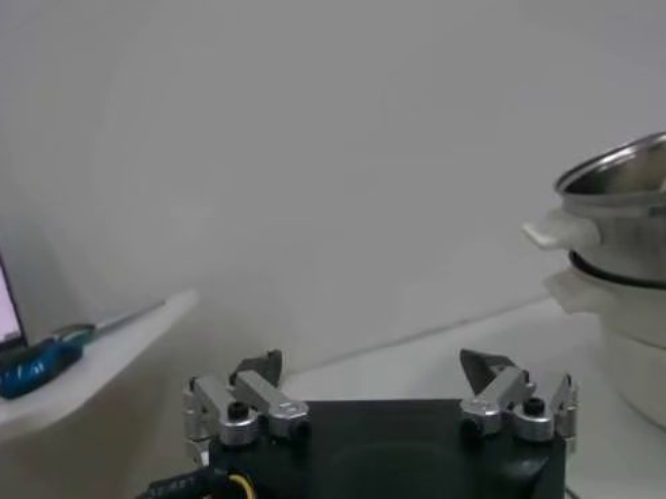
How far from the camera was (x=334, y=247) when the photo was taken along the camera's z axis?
2.374 ft

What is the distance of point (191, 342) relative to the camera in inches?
30.89

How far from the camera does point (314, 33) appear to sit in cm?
65.9

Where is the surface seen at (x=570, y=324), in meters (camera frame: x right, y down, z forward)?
(0.325, 0.103, 0.593)

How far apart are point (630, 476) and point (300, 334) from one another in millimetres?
513

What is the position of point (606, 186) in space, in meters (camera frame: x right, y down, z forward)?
(0.295, -0.068, 0.466)

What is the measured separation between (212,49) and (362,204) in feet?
1.067

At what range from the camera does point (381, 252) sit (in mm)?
718

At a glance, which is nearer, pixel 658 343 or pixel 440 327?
pixel 658 343

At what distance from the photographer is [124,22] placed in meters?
0.682

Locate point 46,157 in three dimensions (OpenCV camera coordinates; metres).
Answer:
(-0.465, -0.148, 0.737)

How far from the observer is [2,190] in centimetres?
75.7

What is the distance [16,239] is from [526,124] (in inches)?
33.64

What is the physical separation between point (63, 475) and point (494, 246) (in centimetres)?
91.8

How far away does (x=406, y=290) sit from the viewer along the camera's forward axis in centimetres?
72.7

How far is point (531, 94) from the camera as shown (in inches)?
25.42

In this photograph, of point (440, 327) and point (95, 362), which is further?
point (440, 327)

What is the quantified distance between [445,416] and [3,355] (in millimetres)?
729

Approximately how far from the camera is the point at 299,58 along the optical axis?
66.9 cm

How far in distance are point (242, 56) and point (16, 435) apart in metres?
0.553

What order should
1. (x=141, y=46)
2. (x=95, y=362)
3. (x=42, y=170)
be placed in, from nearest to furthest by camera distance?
(x=95, y=362) → (x=141, y=46) → (x=42, y=170)

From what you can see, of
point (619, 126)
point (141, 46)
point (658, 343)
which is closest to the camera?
point (658, 343)
